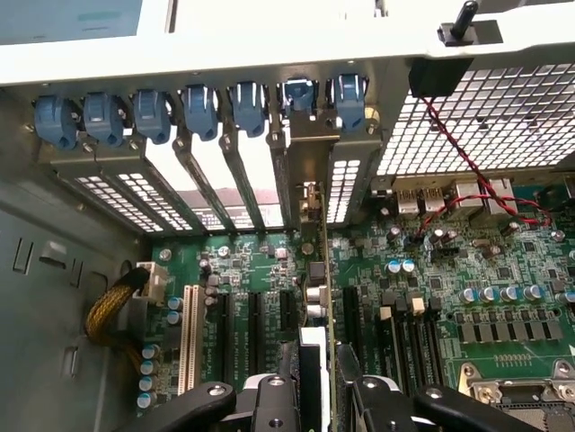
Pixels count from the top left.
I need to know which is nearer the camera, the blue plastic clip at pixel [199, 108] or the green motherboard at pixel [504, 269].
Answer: blue plastic clip
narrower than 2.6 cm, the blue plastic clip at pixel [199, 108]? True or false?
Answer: True.
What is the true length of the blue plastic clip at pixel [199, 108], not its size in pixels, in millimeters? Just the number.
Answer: 22
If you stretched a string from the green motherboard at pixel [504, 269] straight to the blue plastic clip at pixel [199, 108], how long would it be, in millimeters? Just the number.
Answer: 215
